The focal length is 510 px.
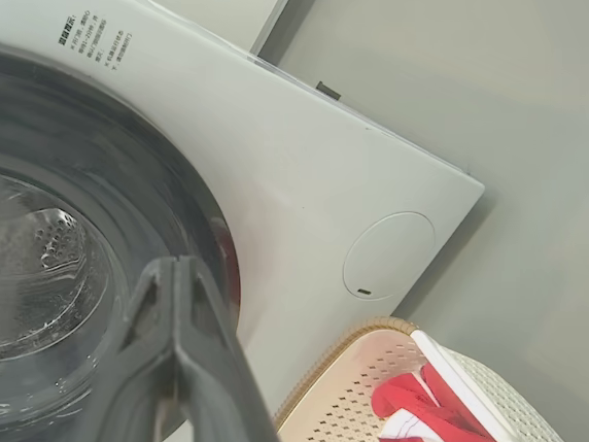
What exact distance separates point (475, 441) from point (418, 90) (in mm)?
544

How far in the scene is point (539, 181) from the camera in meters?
0.60

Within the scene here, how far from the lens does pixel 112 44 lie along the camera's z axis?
0.39m

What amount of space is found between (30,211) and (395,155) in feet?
1.19

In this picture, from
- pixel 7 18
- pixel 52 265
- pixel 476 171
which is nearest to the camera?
pixel 7 18

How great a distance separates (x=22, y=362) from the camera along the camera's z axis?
0.51m

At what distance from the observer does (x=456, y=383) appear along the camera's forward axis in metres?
0.41

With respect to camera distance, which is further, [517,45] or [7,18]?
[517,45]

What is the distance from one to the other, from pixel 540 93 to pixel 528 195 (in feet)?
0.41

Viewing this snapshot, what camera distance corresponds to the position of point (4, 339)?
0.50m

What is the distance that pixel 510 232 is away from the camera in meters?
0.61

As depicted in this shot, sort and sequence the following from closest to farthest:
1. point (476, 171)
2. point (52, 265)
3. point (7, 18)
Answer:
point (7, 18)
point (52, 265)
point (476, 171)

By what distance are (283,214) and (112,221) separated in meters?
0.17

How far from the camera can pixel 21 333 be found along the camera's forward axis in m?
0.50

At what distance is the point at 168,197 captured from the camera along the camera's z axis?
16.65 inches

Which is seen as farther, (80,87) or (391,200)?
(391,200)

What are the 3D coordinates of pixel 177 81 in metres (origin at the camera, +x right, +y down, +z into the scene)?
(-0.097, -0.116, 0.420)

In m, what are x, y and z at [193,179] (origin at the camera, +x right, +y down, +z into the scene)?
(-0.085, -0.035, 0.421)

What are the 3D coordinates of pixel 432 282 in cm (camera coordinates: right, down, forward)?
(16.6, 7.6, 66.0)

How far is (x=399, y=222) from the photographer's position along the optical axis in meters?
0.58

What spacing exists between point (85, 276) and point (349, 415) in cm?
32.7

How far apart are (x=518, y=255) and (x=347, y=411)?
247mm
